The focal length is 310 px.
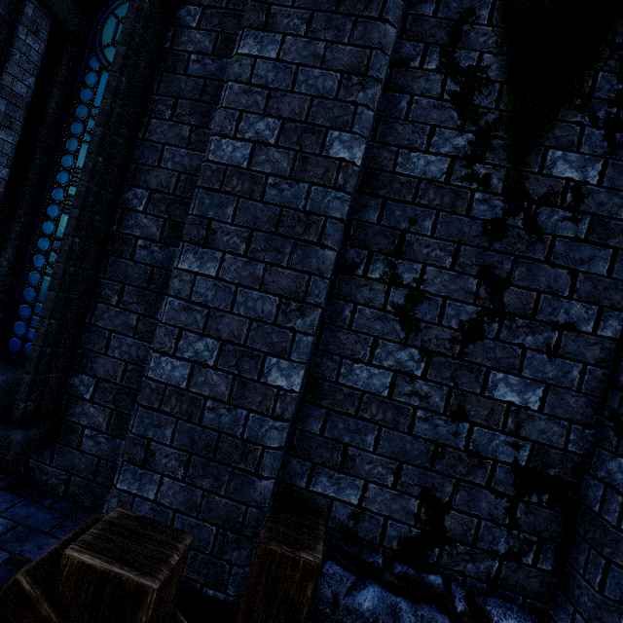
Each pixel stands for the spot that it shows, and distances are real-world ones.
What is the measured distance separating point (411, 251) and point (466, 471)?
153 cm

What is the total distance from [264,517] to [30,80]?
4.01 m

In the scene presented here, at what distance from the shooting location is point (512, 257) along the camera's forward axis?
211 cm

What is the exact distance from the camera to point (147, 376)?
2.05m

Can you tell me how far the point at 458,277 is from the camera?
2137 mm

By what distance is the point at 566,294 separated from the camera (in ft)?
6.75

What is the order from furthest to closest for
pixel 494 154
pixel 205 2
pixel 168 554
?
1. pixel 205 2
2. pixel 494 154
3. pixel 168 554

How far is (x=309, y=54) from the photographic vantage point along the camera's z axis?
6.64 ft

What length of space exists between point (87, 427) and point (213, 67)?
2934 millimetres

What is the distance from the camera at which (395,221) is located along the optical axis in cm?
220

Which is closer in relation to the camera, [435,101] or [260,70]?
[260,70]

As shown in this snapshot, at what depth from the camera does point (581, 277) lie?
205 cm

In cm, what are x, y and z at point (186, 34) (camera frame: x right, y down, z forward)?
(-98, -217, 244)

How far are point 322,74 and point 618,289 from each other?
7.78ft

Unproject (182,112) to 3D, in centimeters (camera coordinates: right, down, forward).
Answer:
(-100, -154, 242)

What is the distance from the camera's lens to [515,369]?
2070 millimetres

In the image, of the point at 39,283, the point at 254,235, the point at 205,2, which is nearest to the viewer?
the point at 254,235

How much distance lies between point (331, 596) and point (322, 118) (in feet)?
9.79

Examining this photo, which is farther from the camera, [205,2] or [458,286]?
[205,2]

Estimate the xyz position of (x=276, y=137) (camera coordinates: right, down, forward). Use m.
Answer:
(-0.22, -1.13, 2.02)

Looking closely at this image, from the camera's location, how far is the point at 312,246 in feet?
6.45

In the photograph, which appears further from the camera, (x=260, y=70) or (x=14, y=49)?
(x=14, y=49)

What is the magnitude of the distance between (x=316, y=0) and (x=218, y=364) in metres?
2.46
